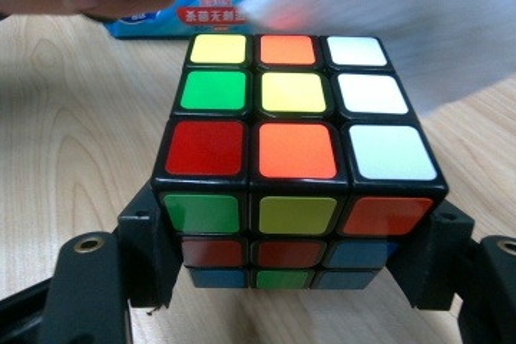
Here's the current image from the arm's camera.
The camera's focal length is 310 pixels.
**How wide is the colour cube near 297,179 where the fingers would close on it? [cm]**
I'd estimate 5.9 centimetres.

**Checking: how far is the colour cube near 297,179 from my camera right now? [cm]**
The depth is 6.4 centimetres.

